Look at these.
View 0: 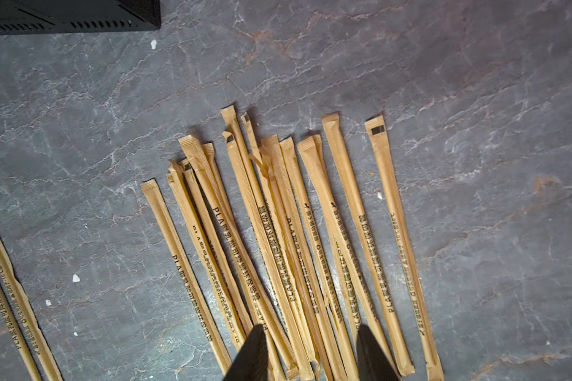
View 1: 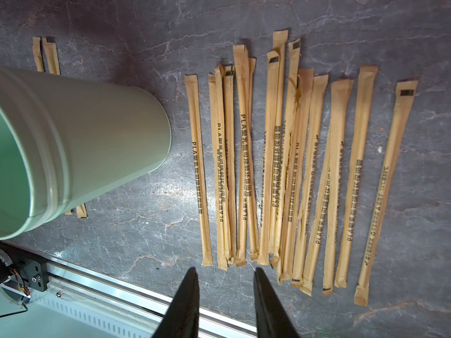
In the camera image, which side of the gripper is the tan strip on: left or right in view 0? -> Right.
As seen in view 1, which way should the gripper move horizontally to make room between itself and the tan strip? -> Left.
